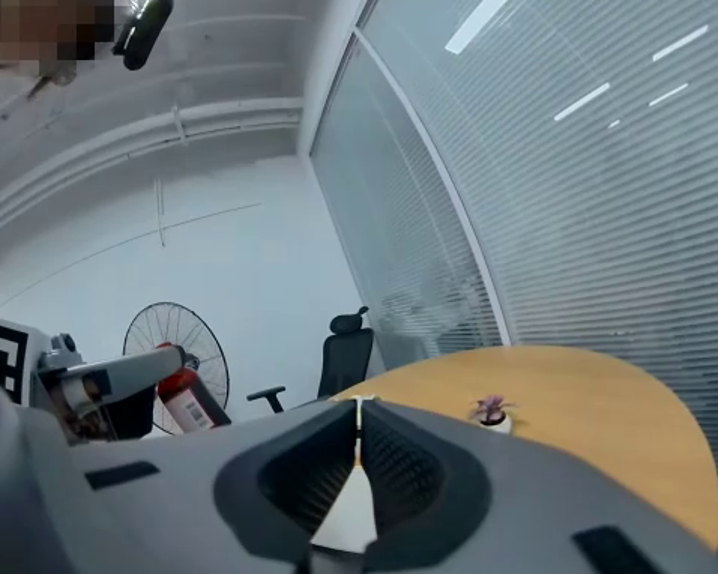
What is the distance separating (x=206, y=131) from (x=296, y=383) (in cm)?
210.9

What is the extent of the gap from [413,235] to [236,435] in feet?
3.396

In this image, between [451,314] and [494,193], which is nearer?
[494,193]

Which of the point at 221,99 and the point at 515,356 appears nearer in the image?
the point at 515,356

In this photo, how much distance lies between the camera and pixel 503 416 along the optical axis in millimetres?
327

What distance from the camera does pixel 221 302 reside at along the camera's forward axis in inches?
61.31

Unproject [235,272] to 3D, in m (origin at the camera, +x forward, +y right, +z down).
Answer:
(1.624, -0.957, -0.111)

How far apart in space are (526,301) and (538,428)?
1.433 ft

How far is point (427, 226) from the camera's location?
92.3 centimetres

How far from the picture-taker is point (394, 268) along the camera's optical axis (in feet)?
4.026

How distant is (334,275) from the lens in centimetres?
182.1

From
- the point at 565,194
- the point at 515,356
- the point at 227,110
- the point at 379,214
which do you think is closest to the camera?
the point at 565,194

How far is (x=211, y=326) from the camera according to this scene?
1506 mm

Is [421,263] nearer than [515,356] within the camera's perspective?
No

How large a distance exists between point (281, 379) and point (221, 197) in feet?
5.176

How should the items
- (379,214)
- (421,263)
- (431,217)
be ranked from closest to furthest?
(431,217) < (421,263) < (379,214)

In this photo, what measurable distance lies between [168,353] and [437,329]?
41.89 inches

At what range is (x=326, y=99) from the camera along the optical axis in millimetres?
1238

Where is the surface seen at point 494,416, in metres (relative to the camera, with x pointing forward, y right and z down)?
(0.328, 0.239, 0.230)

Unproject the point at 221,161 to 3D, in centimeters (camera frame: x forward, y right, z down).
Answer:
(176.0, -127.5, -116.1)

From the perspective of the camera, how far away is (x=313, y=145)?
1654 mm

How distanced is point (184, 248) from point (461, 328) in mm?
1996

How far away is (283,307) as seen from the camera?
1.675 meters
